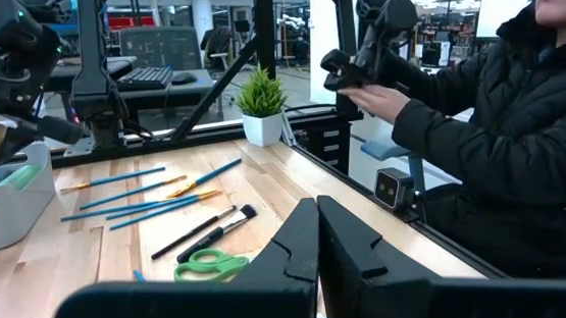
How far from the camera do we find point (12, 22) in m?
0.375

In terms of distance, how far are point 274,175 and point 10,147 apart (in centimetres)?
38.1

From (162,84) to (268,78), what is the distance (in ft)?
1.665

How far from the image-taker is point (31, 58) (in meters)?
0.429

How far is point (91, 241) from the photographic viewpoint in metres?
0.419

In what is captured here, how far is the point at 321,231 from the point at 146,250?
0.369 meters

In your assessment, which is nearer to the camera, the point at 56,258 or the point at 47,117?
the point at 56,258

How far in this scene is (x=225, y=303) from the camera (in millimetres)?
36

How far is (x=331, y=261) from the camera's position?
3.15 inches

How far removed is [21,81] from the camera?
404mm

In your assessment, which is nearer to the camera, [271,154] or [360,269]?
[360,269]

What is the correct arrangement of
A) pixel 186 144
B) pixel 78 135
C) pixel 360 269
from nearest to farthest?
pixel 360 269 → pixel 78 135 → pixel 186 144

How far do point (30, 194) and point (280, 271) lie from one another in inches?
20.59

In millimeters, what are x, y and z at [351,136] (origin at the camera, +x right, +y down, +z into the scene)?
(209, -70, 1011)

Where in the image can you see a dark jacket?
(525,140)

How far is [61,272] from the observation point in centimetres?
36.4

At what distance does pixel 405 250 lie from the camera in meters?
0.377

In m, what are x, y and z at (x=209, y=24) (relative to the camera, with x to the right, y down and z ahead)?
(-0.831, -1.517, 3.700)
